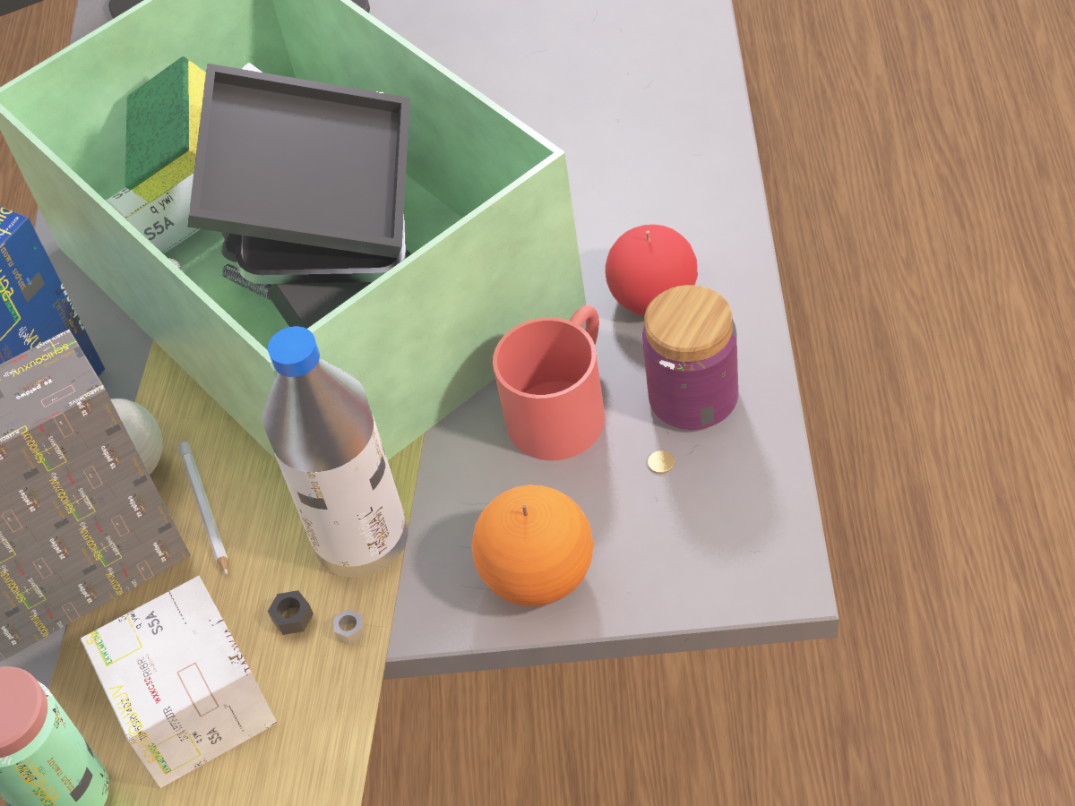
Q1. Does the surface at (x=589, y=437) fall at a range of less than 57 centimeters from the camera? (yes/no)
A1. No

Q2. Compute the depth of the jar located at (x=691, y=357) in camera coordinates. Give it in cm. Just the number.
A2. 118.0

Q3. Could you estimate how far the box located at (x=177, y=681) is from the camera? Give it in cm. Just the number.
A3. 108.3

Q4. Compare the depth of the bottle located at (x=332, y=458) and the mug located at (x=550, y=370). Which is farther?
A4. mug

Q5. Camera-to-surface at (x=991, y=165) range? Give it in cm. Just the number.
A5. 238.7

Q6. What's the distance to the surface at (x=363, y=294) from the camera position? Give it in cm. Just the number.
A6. 113.5

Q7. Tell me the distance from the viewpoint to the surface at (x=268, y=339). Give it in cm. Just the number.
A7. 134.4

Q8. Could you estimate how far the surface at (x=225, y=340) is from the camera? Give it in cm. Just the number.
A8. 116.9

